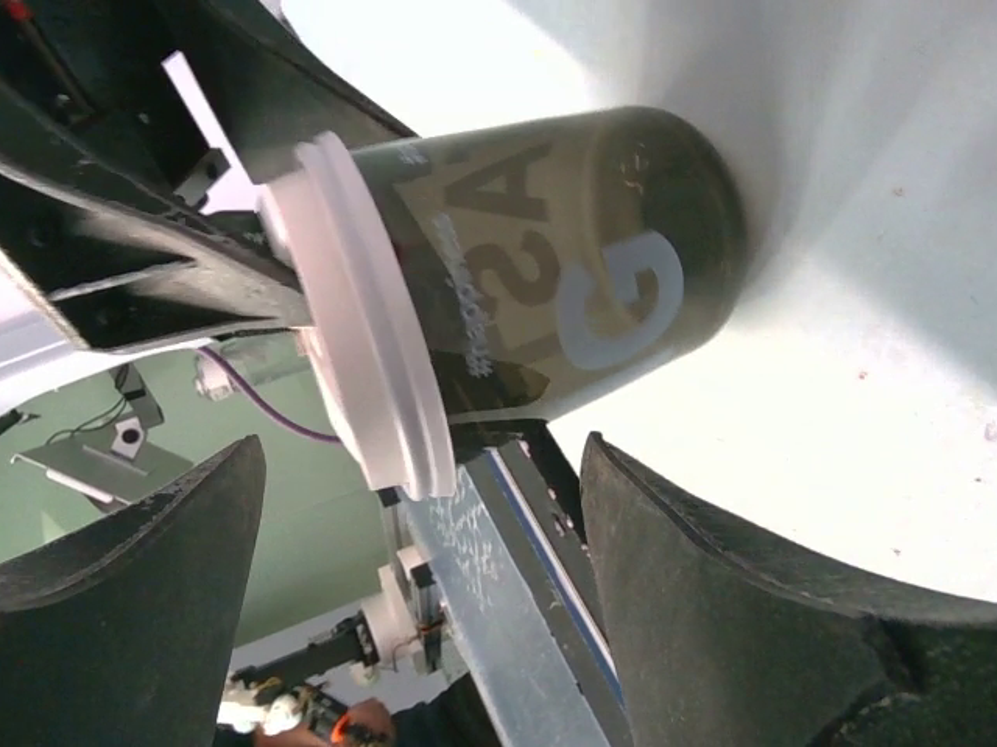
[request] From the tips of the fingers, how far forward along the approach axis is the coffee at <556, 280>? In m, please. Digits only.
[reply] 0.02
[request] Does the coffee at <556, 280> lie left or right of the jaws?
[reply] right
